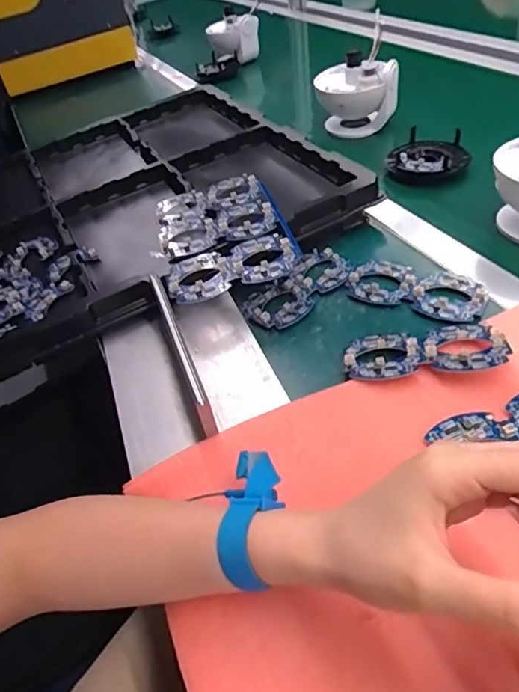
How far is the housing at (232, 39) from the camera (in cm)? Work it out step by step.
Endpoints: (205, 32), (258, 32)
True size ≈ 11.9 cm
Size in pixels = 258 - 205 = 53 px
Focal length ≈ 510 px
Depth = focal length * true size / size in pixels = 510 * 11.9 / 53 = 114.5 cm
